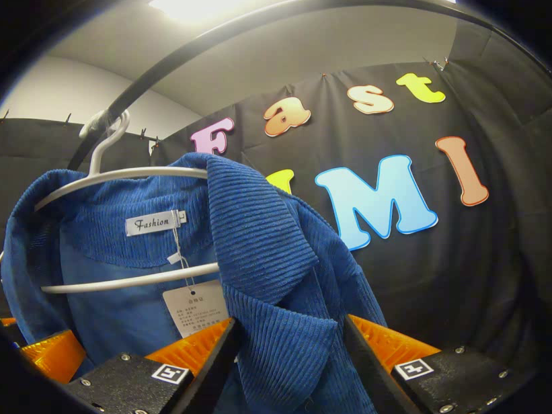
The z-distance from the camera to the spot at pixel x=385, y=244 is 61.2 cm.
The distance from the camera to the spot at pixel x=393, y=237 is 60.8 cm.
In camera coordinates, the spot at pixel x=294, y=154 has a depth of 85.1 cm.
